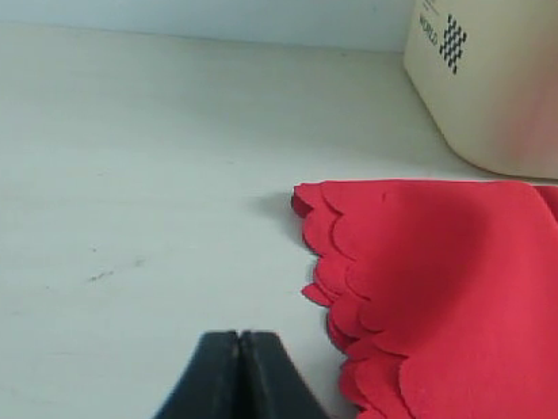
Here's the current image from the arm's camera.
viewer distance to the unreadable checkered label ... 53.3 centimeters
